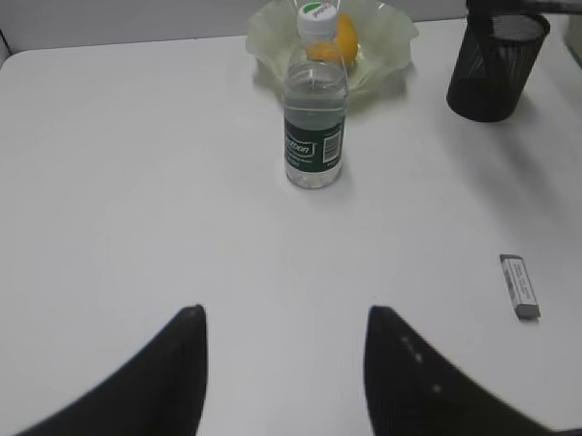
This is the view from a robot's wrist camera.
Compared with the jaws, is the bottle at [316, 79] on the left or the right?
right
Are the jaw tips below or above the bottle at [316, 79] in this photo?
below
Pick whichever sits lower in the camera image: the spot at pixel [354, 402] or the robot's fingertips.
the spot at pixel [354, 402]
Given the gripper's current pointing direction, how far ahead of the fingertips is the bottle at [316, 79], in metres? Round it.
0.31
